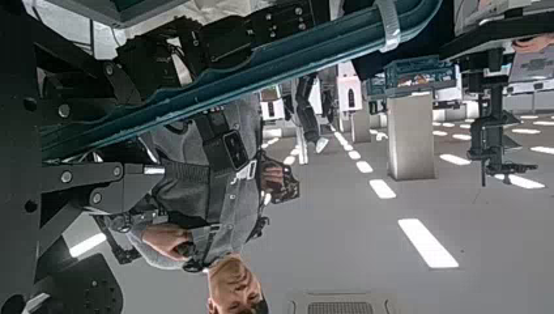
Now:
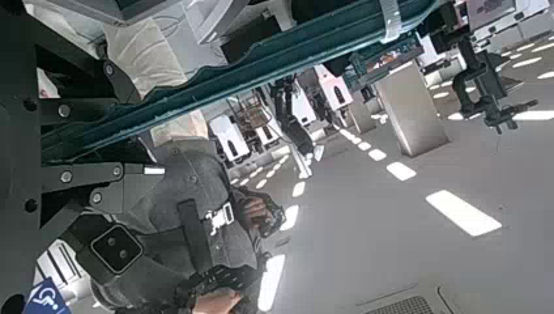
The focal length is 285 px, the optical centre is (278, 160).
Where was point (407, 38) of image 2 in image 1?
[444, 67]
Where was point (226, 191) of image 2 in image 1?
[256, 147]
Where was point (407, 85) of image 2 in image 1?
[415, 112]
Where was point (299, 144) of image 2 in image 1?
[307, 130]
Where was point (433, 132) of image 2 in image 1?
[423, 165]
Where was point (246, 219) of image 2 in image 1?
[262, 180]
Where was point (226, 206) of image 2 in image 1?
[252, 162]
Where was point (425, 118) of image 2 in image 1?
[422, 149]
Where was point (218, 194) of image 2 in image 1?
[250, 147]
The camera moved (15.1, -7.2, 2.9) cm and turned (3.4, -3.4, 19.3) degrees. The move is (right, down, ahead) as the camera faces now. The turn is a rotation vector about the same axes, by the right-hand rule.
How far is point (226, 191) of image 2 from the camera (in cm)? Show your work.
Match in image 1: (256, 147)
Lens distortion: small
With the camera's turn undone = (256, 147) rotated by (-3.4, 3.4, -19.3) degrees = (272, 169)
Disparity in x = 272 - 226 = 46 px
Pixels from centre = 272 - 278 = -6 px
Depth = (focal length · move right - pixels from centre · move ahead) / disparity = (285 · 15.1 - (-6) · 2.9) / 46 = (4303.5 - (-17.4)) / 46 = 4320.9 / 46 = 93.9 cm
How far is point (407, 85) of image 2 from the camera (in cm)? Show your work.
Match in image 1: (415, 112)
Lens distortion: small
With the camera's turn undone = (415, 112) rotated by (-3.4, 3.4, -19.3) degrees = (413, 82)
Disparity in x = 413 - 407 = 6 px, too small to triangulate
Estimated depth ≈ 570.9 cm
